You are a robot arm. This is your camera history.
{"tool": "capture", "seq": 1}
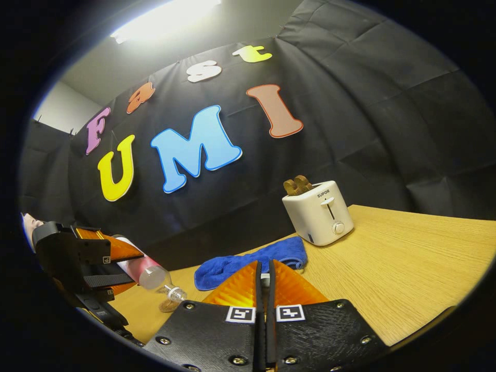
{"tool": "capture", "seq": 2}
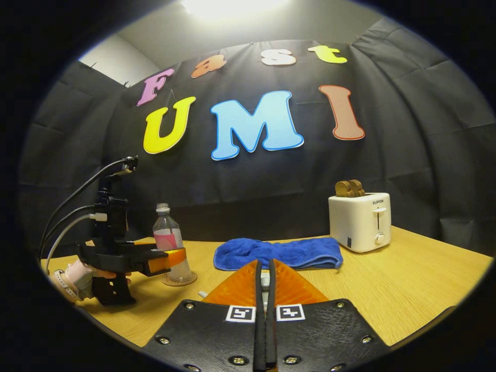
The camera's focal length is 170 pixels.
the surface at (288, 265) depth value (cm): 31.5
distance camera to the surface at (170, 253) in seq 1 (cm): 61.7
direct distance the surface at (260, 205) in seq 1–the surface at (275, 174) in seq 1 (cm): 15.0
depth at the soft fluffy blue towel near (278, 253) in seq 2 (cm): 38.0
